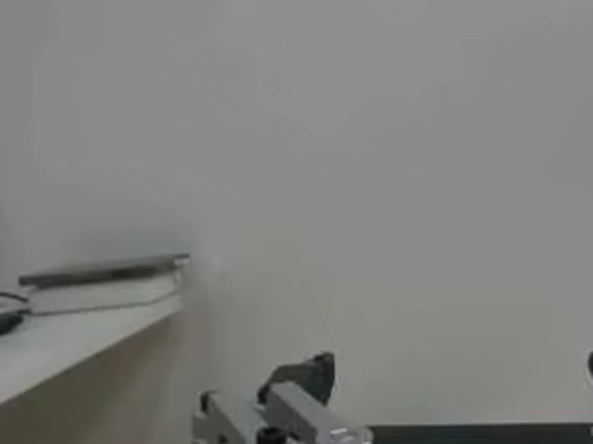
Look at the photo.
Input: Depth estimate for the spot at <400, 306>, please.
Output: 0.645 m.
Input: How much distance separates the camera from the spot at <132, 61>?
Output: I'd say 0.697 m.
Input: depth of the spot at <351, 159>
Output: It's roughly 0.645 m from the lens.
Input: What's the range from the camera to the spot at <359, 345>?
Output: Roughly 0.659 m.
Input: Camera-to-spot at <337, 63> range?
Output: Estimated at 0.641 m.
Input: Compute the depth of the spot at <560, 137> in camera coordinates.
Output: It's 0.589 m away.
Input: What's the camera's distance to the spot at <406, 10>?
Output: It's roughly 0.619 m from the lens.
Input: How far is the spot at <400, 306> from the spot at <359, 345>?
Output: Estimated: 0.059 m.
